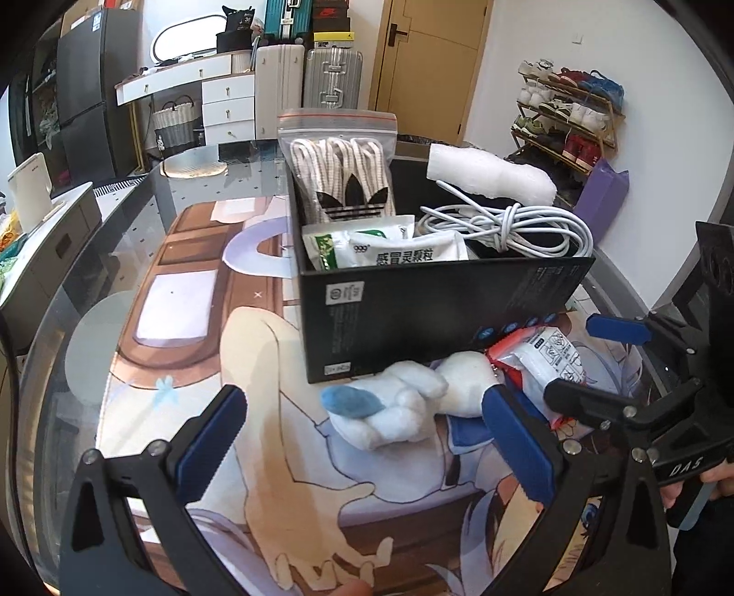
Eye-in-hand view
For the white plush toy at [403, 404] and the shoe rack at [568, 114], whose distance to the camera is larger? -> the shoe rack
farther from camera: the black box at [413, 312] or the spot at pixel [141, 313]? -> the spot at pixel [141, 313]
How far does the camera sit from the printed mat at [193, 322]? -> 15.3 centimetres
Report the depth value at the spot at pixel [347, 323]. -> 10.9 centimetres
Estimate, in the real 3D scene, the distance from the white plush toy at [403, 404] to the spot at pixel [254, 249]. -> 16.6 centimetres
